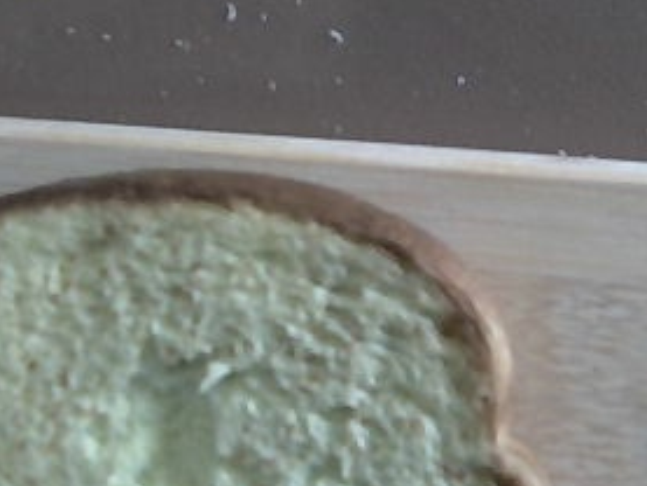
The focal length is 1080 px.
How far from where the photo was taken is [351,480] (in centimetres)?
16.3

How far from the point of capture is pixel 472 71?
7.04 inches

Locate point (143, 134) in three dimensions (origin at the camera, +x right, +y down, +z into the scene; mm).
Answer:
(-30, -18, 183)

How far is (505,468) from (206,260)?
0.053 metres

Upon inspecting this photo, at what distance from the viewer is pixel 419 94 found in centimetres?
18.2

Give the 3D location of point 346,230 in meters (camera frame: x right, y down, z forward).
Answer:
(0.003, -0.002, 0.156)

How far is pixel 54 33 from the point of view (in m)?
0.195

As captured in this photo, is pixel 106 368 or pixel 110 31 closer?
pixel 106 368

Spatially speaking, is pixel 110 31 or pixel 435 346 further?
pixel 110 31

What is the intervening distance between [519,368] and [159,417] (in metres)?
0.055

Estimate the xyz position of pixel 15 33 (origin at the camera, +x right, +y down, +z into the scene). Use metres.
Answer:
(-0.055, -0.038, 0.196)

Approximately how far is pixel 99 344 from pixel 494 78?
0.075 m

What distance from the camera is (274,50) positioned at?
0.186 metres

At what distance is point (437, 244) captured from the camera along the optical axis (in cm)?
16.3

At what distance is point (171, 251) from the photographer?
162 millimetres

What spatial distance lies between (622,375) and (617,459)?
0.044ft

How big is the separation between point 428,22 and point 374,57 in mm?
11

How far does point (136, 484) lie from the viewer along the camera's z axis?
170 mm

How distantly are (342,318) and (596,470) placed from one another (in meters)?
0.049

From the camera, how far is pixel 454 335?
156mm
